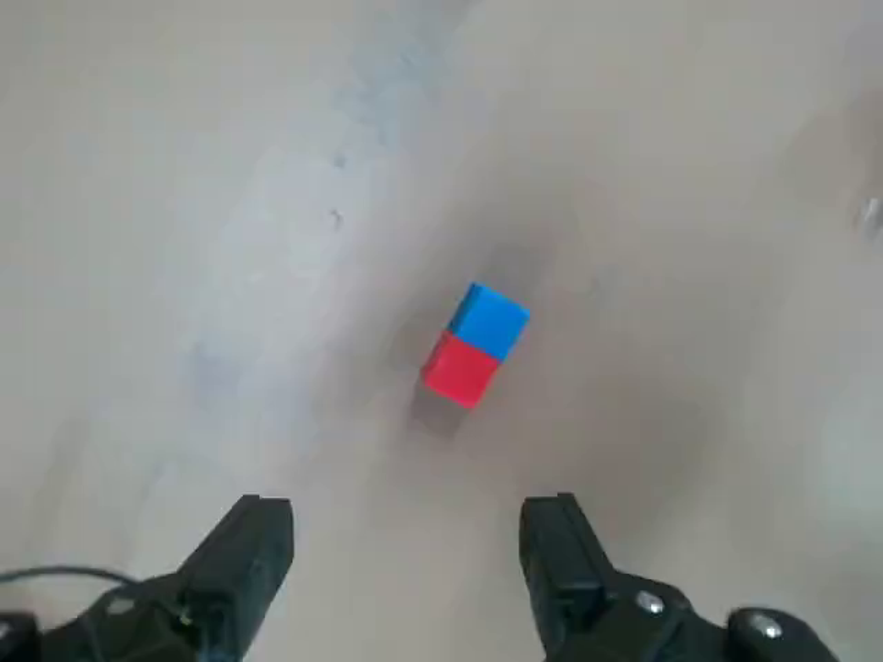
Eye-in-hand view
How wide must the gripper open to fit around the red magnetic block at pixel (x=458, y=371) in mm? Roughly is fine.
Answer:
38
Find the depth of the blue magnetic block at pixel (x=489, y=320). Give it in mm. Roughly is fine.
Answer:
317
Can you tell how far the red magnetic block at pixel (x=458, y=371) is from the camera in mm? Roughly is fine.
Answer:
320
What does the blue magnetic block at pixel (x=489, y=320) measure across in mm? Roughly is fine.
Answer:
39
